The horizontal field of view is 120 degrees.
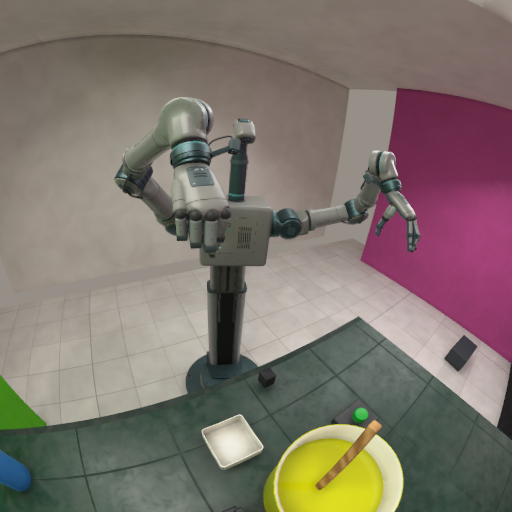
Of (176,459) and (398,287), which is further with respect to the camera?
(398,287)

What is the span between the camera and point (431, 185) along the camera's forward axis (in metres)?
2.308

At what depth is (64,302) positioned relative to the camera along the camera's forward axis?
1.911 metres

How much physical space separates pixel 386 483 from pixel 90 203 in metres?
2.785

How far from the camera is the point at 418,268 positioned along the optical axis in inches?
104.55

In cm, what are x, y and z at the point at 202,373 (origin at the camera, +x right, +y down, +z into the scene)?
(-34.5, 75.8, 142.2)

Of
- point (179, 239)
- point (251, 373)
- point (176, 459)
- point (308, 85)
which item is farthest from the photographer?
point (308, 85)

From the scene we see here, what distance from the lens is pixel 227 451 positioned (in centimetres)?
48.5

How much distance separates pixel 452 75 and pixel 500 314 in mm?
2557

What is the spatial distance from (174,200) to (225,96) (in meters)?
2.561

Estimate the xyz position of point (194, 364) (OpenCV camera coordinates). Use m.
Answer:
(-0.438, 0.772, 1.579)

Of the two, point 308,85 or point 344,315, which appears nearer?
point 344,315

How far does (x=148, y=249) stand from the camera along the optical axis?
260.4cm

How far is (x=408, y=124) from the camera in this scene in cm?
234.0

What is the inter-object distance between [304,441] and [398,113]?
347.4 cm

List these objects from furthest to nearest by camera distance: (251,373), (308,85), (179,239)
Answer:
(308,85) > (251,373) > (179,239)

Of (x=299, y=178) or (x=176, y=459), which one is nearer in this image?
(x=176, y=459)

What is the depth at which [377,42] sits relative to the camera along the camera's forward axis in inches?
50.97

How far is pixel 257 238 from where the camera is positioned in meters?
0.888

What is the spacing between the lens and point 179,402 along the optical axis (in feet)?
1.977

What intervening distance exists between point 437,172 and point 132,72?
3.442 meters

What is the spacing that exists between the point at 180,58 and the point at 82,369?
2.900 meters

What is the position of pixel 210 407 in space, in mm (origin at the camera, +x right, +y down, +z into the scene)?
(-132, 440, 605)
